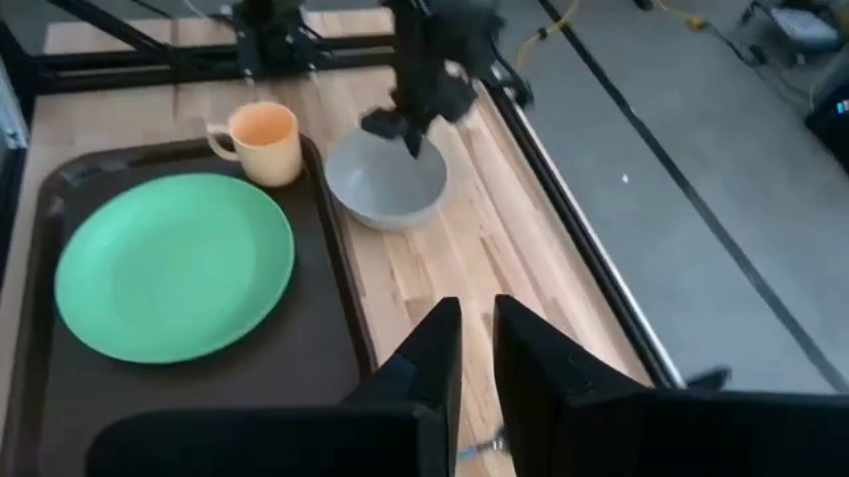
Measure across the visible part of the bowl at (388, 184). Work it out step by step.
True size ~ 16.7 cm
Edges: (326, 174), (444, 189)
Size in the image = sqrt((444 - 326)**2 + (189 - 174)**2) = 119 px
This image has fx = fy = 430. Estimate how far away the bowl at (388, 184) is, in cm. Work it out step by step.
Distance = focal length * true size / size in the image = 430 * 16.7 / 119 = 60.3 cm
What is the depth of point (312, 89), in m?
0.756
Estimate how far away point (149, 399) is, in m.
0.458
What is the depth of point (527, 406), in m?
0.073
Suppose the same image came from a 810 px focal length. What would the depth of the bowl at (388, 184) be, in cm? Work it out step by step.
Distance = focal length * true size / size in the image = 810 * 16.7 / 119 = 113.7 cm
